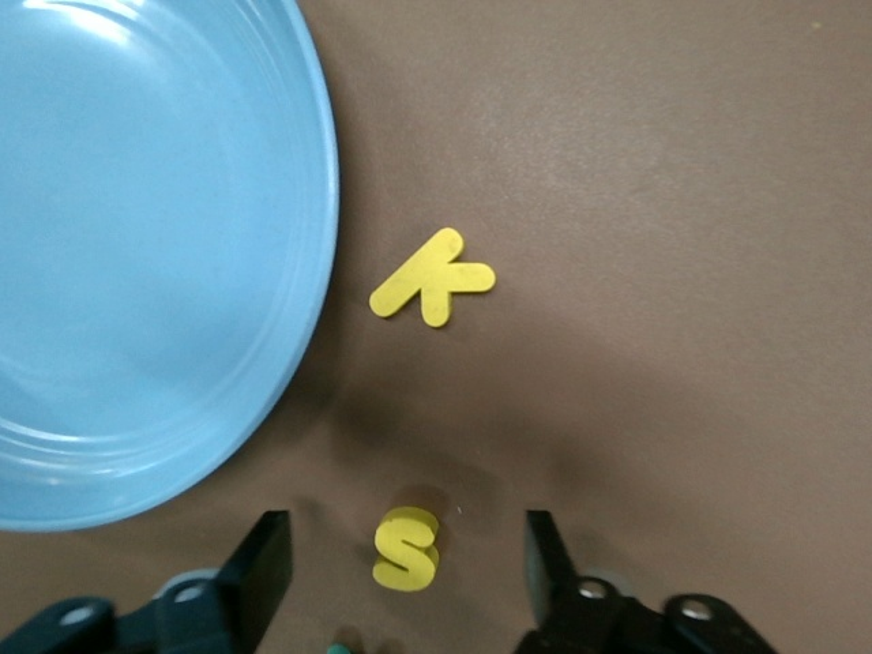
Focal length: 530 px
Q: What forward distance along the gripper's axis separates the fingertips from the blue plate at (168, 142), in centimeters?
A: 0.6 cm
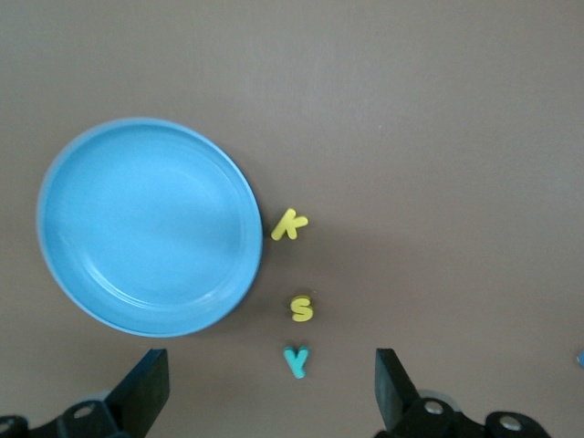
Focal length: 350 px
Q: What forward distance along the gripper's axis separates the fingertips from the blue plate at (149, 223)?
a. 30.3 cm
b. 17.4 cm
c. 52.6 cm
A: b. 17.4 cm
